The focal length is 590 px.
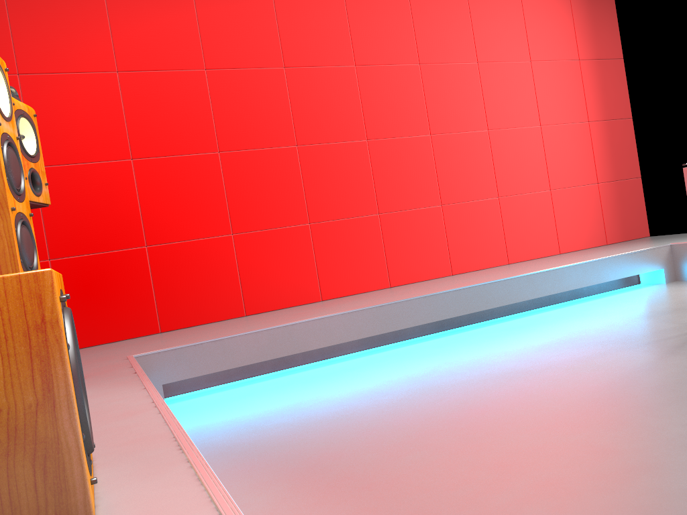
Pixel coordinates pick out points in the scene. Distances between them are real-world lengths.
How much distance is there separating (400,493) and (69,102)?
2860 millimetres

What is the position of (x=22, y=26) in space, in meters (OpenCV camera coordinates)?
(-1.72, -1.24, 3.18)

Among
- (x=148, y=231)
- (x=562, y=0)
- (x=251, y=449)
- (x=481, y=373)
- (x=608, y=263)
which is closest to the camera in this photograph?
(x=251, y=449)

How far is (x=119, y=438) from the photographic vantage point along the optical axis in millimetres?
1253

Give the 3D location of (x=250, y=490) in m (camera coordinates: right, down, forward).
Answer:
(-0.24, 0.59, 1.51)

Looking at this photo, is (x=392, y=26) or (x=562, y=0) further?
(x=562, y=0)

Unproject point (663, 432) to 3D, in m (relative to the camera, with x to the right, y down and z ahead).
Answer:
(0.79, 0.43, 1.46)

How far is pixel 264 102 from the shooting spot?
3697mm

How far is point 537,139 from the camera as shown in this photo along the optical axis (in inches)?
179

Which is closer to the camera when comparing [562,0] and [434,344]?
[434,344]

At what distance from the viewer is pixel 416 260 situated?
407 centimetres

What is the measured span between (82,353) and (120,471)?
85.9 inches

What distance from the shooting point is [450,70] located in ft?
14.0

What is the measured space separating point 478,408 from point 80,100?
2.70 meters

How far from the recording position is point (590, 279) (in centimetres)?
364

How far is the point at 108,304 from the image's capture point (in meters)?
3.29

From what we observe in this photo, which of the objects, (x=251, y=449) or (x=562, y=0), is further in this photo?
(x=562, y=0)

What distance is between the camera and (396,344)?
3254 mm

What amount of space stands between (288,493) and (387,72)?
3217mm

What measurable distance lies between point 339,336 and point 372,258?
1078 mm

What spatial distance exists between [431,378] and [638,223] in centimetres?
340

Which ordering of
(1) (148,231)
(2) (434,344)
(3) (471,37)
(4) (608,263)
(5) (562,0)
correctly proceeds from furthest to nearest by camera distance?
(5) (562,0)
(3) (471,37)
(4) (608,263)
(1) (148,231)
(2) (434,344)

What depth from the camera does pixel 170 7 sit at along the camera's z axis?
138 inches
